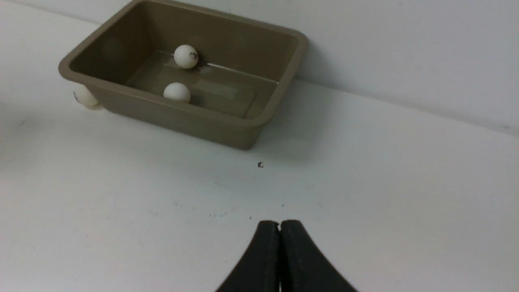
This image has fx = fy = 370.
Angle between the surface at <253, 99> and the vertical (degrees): 90
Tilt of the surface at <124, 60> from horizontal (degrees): 79
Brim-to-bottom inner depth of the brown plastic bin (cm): 9
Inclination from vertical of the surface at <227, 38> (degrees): 5
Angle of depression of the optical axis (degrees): 50
